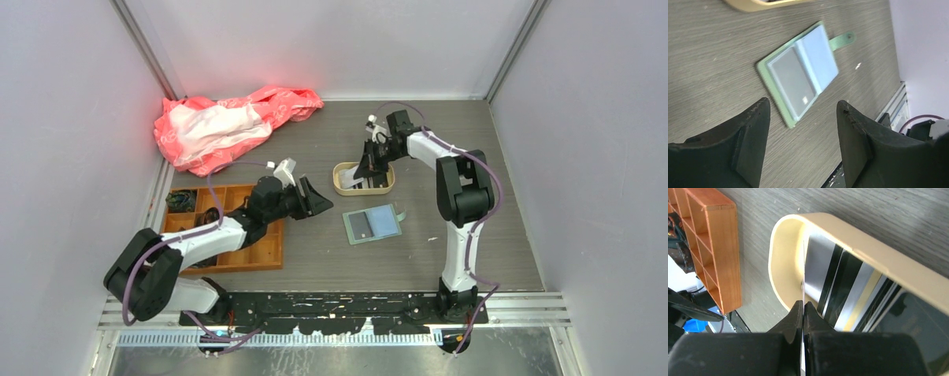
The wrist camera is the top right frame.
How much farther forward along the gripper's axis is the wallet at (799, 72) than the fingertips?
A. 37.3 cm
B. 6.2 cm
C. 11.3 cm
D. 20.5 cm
C.
